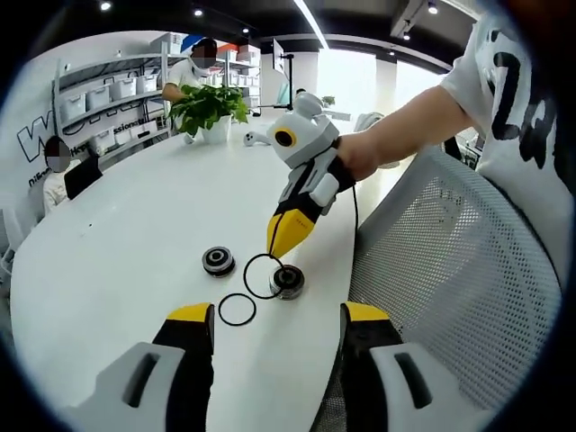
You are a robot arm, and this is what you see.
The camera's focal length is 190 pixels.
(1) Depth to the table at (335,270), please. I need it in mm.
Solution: 246
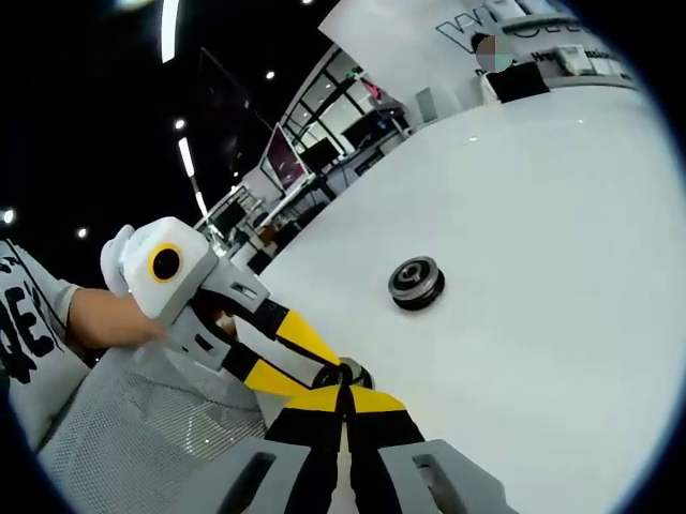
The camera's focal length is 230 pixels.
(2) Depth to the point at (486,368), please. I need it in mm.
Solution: 96
